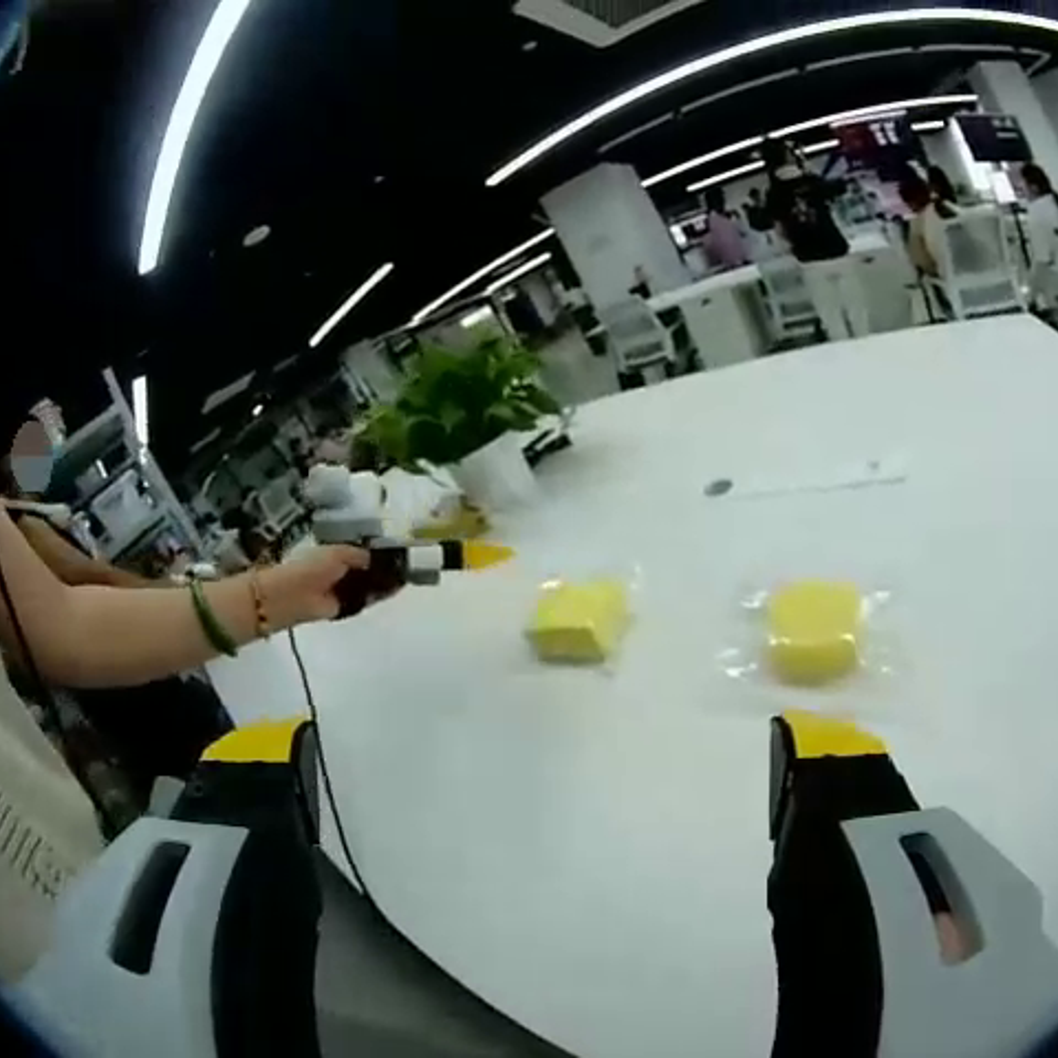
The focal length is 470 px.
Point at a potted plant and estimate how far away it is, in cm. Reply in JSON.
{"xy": [461, 408], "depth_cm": 75.5}
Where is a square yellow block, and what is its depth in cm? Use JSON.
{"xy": [814, 616], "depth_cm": 29.2}
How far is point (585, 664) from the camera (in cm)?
43.1
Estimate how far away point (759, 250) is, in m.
4.212
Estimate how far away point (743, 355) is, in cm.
280.7
